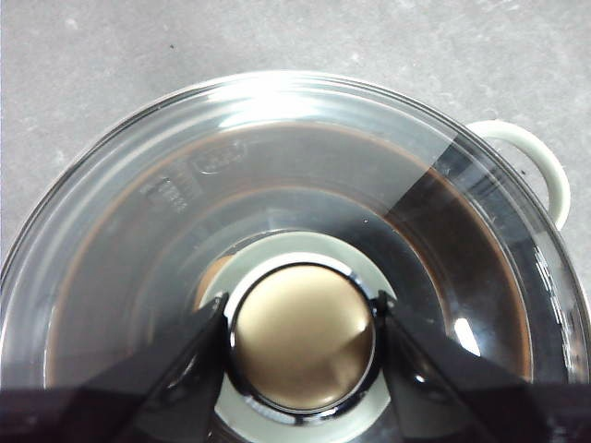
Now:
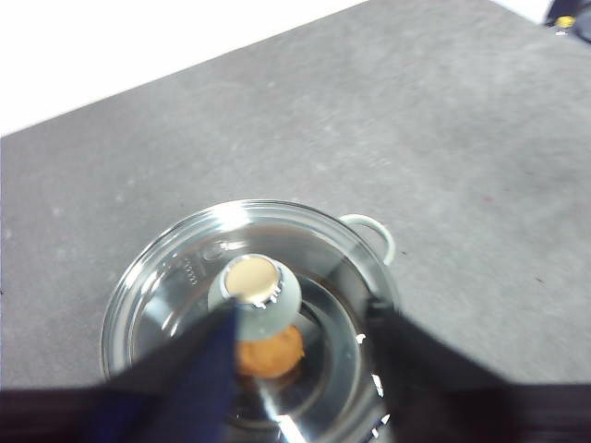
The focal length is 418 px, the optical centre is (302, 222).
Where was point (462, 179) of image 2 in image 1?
out of view
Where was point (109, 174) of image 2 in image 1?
out of view
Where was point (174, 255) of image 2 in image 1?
[138, 169]
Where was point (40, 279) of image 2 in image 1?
out of view
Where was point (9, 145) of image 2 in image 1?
out of view
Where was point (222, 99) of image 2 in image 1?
out of view
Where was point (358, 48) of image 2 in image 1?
out of view
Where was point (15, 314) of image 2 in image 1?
out of view
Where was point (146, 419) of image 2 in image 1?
on the gripper
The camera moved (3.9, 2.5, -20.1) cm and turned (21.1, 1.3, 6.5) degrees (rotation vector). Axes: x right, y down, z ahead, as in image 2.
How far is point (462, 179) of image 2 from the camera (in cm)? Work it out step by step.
In image 1: out of view, so can't triangulate
Depth by eye ≈ 61.4 cm
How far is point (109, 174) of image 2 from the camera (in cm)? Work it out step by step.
In image 1: out of view, so can't triangulate
Depth by eye ≈ 61.8 cm
